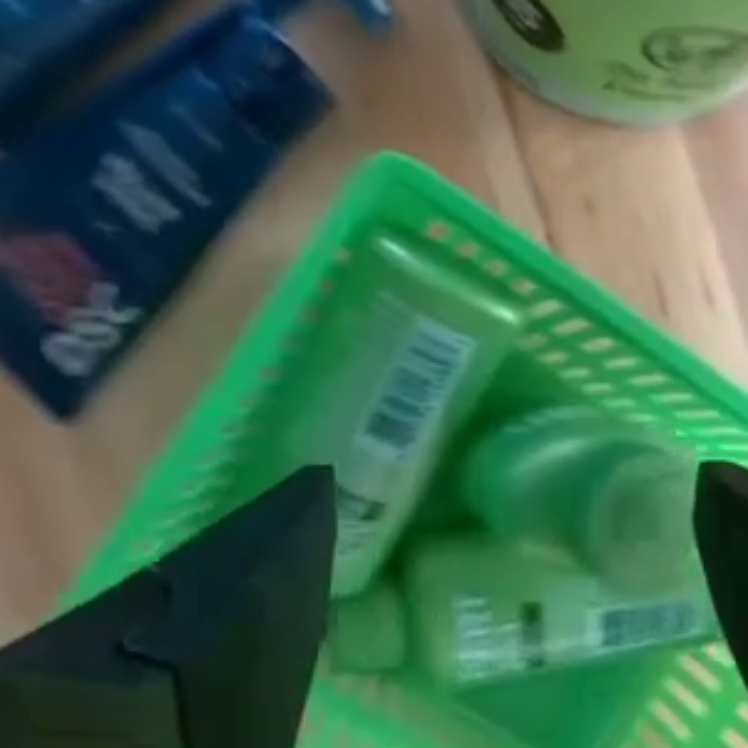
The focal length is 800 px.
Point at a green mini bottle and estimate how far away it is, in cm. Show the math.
Location: (413, 344)
Opposite edges: (296, 370), (439, 455)
Span in pixels = sqrt((439 - 296)**2 + (455 - 370)**2) = 166 px
True span ~ 3.4 cm
Distance = focal length * true span / span in pixels = 800 * 3.4 / 166 = 16.4 cm
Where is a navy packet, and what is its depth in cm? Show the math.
Location: (135, 177)
Opposite edges: (53, 129), (202, 253)
Span in pixels = sqrt((202 - 53)**2 + (253 - 129)**2) = 194 px
True span ~ 4.3 cm
Distance = focal length * true span / span in pixels = 800 * 4.3 / 194 = 17.7 cm
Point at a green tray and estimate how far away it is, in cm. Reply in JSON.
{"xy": [639, 729], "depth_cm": 20.0}
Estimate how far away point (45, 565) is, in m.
0.194
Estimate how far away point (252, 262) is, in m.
0.201
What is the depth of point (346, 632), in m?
0.181
